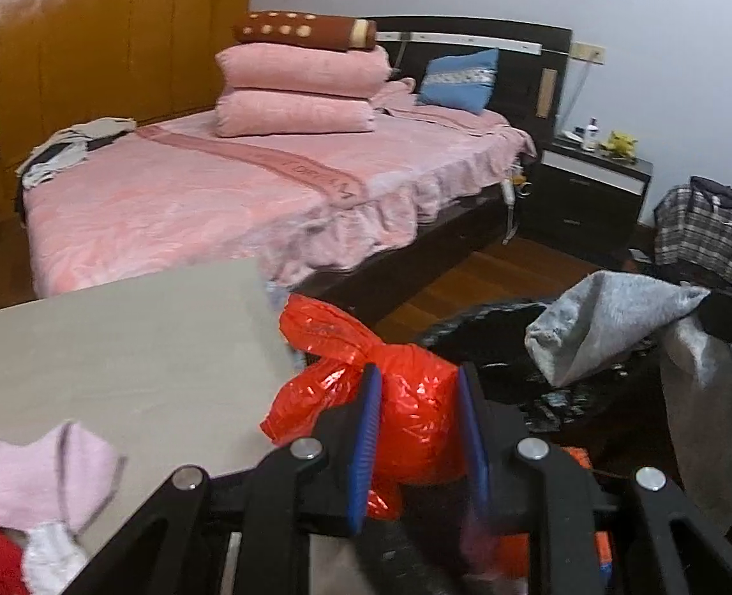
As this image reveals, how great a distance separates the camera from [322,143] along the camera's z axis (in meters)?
1.18

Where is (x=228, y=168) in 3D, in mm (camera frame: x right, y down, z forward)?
(-376, -336, 964)

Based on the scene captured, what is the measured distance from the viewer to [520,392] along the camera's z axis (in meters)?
0.39

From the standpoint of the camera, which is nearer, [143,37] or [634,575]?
[634,575]

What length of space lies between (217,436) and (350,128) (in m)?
1.26

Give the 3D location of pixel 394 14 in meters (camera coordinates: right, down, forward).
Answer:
(0.115, -1.770, 1.997)

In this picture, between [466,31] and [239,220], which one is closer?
[239,220]

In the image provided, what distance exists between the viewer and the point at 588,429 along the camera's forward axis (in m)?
0.34

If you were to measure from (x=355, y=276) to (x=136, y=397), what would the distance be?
0.71m

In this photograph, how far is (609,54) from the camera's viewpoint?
4.420 ft

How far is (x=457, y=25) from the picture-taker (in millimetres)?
1738

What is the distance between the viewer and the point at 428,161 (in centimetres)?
114.7

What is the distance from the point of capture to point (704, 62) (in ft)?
3.39

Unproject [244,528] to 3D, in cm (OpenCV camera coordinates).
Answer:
(-2.1, 3.8, 5.4)

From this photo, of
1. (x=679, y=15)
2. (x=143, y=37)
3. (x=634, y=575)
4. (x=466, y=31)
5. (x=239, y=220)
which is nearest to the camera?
(x=634, y=575)

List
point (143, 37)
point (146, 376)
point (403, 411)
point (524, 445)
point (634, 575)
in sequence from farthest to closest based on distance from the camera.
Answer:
point (143, 37), point (146, 376), point (403, 411), point (524, 445), point (634, 575)

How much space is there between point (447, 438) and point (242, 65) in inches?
55.68

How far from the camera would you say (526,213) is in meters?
1.66

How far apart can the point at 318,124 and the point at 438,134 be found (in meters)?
0.47

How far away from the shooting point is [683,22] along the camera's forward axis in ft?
3.30

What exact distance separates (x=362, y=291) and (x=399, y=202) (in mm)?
260

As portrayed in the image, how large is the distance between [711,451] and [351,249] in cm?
86.4

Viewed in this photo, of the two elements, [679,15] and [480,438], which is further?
[679,15]
